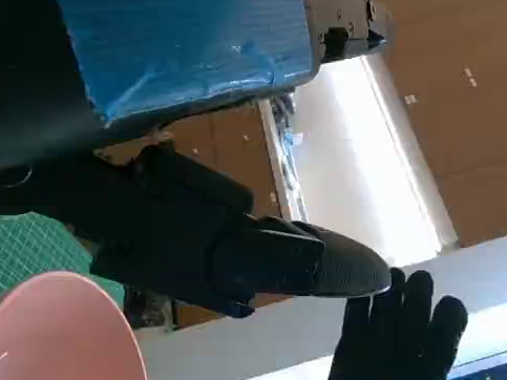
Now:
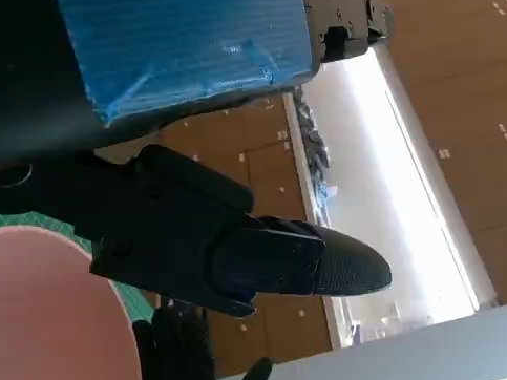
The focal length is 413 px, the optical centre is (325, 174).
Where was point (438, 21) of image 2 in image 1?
out of view
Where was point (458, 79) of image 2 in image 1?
[425, 22]
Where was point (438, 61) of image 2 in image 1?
[406, 2]
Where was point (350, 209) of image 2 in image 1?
[316, 156]
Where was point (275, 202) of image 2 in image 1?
[240, 154]
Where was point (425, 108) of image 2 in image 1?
[392, 52]
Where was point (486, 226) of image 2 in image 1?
[450, 171]
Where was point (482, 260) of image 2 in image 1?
[445, 205]
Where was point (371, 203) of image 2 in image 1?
[337, 150]
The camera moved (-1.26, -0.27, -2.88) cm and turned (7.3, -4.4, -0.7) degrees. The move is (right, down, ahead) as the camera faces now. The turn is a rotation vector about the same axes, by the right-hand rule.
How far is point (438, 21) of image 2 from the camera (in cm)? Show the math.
Same point in image 1: out of view, so can't triangulate
Depth ≈ 264.5 cm
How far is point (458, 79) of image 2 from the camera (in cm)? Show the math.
Same point in image 1: (425, 22)
Lens distortion: small
With the camera's turn undone = (425, 22) rotated by (-7.3, 4.4, 0.7) degrees = (456, 78)
Parallax in x = 456 − 458 = -2 px, too small to triangulate
Depth ≈ 231.3 cm
